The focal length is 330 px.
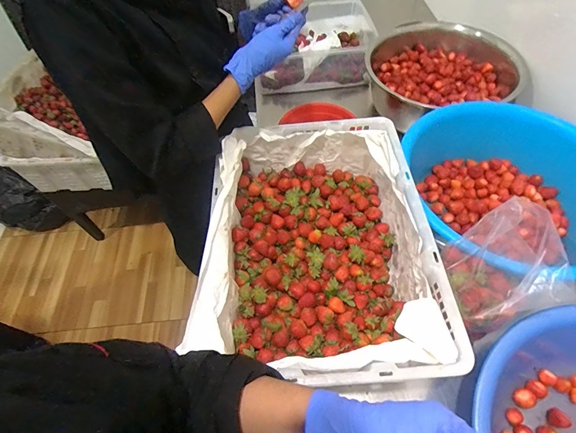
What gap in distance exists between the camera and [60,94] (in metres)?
1.091

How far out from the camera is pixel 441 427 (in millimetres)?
247

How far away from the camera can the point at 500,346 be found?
0.478 metres

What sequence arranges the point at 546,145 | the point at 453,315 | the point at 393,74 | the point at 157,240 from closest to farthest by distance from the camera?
the point at 453,315 < the point at 546,145 < the point at 393,74 < the point at 157,240

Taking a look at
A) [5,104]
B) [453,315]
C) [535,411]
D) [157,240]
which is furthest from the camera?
[157,240]

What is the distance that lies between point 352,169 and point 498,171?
12.51 inches

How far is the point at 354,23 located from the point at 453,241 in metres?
0.971

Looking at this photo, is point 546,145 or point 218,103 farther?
point 546,145

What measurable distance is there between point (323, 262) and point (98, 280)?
1242 millimetres

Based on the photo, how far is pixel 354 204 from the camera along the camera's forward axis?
2.359 feet

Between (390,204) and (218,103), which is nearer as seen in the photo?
(218,103)

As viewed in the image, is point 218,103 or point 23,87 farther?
point 23,87

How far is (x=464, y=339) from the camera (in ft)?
1.438

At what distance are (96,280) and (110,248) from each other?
160 mm

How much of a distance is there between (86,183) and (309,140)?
83.1cm

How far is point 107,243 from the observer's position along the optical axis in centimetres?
155.1

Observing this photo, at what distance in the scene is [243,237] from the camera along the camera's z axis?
2.081 feet

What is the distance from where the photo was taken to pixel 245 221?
66.0 cm

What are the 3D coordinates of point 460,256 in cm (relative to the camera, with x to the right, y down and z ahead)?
(25.3, 5.9, 49.1)

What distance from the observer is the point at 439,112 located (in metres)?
0.707

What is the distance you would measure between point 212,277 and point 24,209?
4.710 feet

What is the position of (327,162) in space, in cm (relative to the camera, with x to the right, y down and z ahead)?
(8.7, -11.9, 73.3)

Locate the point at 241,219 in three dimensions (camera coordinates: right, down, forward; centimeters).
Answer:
(-9.3, 0.7, 66.2)
